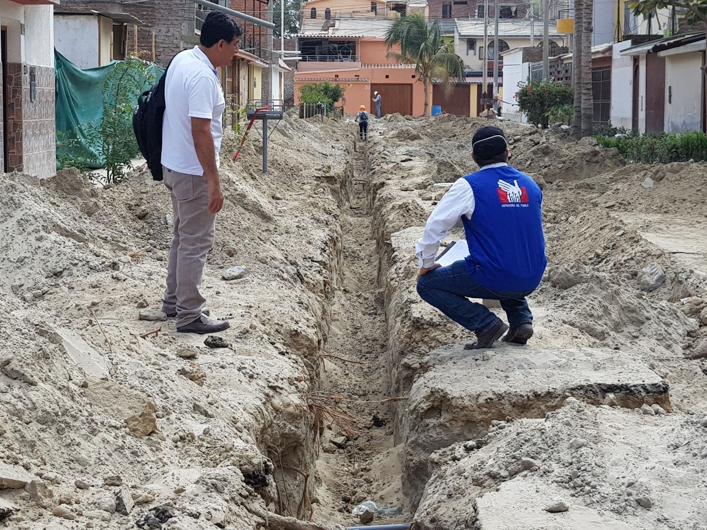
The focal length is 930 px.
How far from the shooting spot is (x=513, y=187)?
214 inches

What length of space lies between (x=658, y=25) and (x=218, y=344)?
91.9 feet

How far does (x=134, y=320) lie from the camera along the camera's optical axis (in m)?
6.07

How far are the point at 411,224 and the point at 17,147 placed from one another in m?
5.20

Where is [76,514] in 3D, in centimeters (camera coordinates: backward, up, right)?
(-314, -84, -93)

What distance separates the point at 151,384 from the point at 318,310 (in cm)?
377

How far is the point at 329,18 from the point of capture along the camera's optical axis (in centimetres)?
6962

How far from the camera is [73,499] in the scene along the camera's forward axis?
324 cm

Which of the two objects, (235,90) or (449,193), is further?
(235,90)

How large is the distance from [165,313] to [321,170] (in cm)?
1142

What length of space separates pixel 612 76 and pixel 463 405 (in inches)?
1156

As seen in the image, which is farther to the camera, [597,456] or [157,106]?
[157,106]

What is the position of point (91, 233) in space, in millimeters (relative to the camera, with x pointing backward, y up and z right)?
(-8078, 270, -2271)

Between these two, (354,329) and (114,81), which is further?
(114,81)

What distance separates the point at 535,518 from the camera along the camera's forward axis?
3.42 m

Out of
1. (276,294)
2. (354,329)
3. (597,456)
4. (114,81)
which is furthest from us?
(114,81)

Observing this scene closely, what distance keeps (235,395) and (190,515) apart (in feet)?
5.36

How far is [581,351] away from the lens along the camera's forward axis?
5.62m

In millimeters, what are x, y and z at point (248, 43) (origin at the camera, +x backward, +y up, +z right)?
(-39531, 9405, -4462)

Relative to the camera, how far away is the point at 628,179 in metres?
15.0

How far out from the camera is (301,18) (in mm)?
74938

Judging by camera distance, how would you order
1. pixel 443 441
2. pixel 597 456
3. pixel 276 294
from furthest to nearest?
pixel 276 294, pixel 443 441, pixel 597 456

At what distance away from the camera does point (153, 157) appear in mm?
5711
